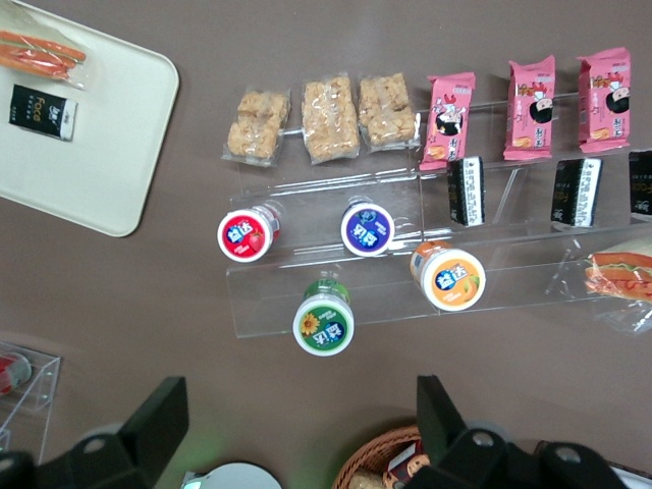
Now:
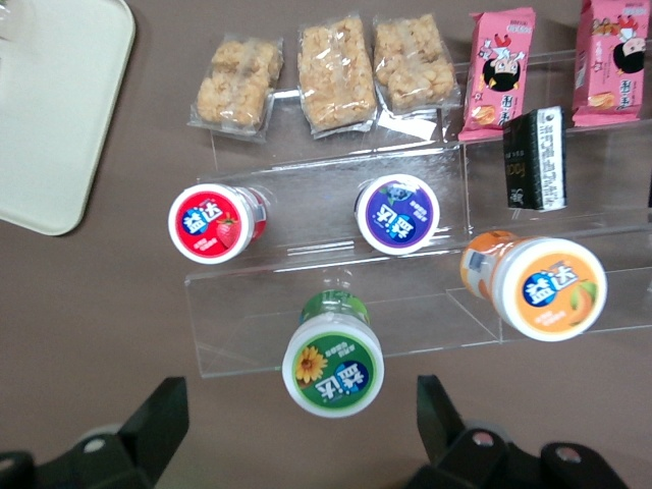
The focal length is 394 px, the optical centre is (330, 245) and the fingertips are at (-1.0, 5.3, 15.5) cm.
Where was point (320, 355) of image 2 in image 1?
[315, 318]
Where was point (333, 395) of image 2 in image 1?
[323, 342]
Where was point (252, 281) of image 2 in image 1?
[271, 273]
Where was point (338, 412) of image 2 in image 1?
[326, 352]
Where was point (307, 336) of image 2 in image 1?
[307, 308]
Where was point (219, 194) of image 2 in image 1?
[250, 216]
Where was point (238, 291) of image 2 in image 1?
[262, 280]
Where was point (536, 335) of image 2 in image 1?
[444, 307]
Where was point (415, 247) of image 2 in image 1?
[379, 251]
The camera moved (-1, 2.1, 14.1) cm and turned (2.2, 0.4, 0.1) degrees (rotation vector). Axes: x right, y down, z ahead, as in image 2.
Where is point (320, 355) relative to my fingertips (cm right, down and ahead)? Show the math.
Match in image 1: (315, 318)
Lens distortion: small
Without the rotation = (315, 318) rotated by (-2.2, -0.4, -0.1) degrees = (312, 334)
Disparity in y = 334 - 355 = -21 px
Pixels from centre = 334 - 245 = 89 px
Depth = (focal length * move down - pixels from centre * move ahead) / disparity = (394 * 2.1 - 89 * 14.1) / (-21) = (827.4 - 1254.9) / (-21) = -427.5 / (-21) = 20.4 cm
Right of the camera = (x - centre x) * depth / focal length = (320 - 330) * 20.4 / 394 = -0.5 cm
Down from the camera = (y - centre y) * depth / focal length = (355 - 245) * 20.4 / 394 = 5.7 cm
From the fingertips = (right, down, depth) - fingertips = (-0.5, 5.7, 20.4) - (-1.0, 5.3, 15.5) = (0.5, 0.4, 4.9) cm
If I closed now, would that point be between the fingertips? no
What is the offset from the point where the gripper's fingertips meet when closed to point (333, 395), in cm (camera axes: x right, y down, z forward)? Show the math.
Match in image 1: (323, 342)
Lens distortion: small
Without the rotation = (323, 342) rotated by (-2.2, -0.4, -0.1) degrees = (320, 358)
Disparity in y = 358 - 395 = -37 px
Pixels from centre = 358 - 245 = 113 px
Depth = (focal length * move down - pixels from centre * move ahead) / disparity = (394 * 2.1 - 113 * 14.1) / (-37) = (827.4 - 1593.3) / (-37) = -765.9 / (-37) = 20.7 cm
Right of the camera = (x - centre x) * depth / focal length = (333 - 330) * 20.7 / 394 = 0.2 cm
Down from the camera = (y - centre y) * depth / focal length = (395 - 245) * 20.7 / 394 = 7.9 cm
From the fingertips = (right, down, depth) - fingertips = (0.2, 7.9, 20.7) - (-1.0, 5.3, 15.5) = (1.2, 2.6, 5.2) cm
If I closed now, would that point be between the fingertips? no
